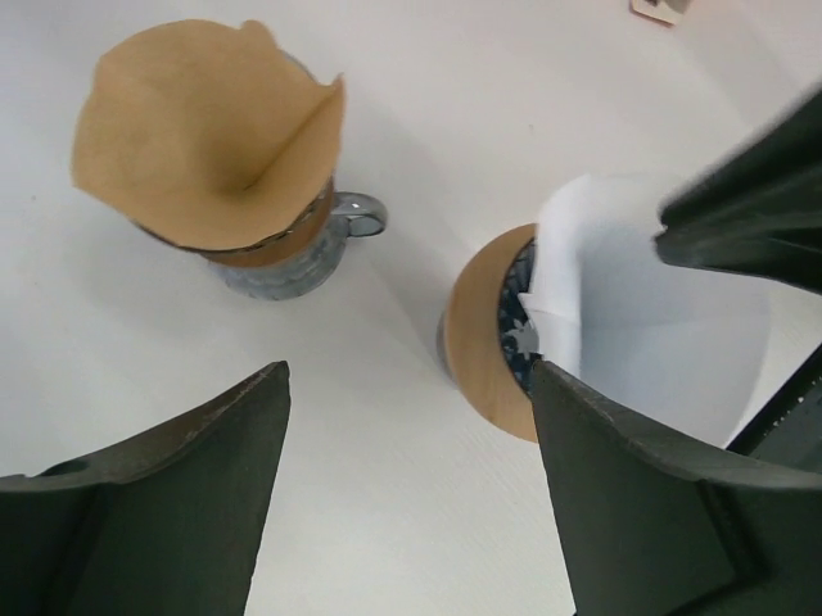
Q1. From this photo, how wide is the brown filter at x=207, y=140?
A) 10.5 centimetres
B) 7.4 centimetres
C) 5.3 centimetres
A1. A) 10.5 centimetres

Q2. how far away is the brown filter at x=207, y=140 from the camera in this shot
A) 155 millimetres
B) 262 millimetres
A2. B) 262 millimetres

